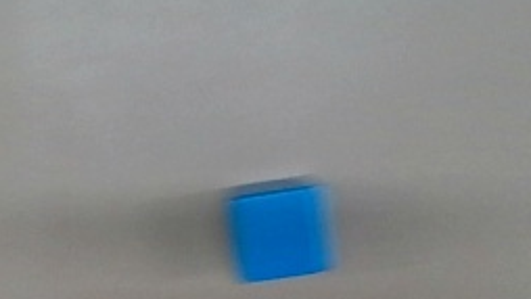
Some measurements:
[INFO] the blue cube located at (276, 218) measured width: 2.1 in
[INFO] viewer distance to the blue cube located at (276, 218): 17.7 in
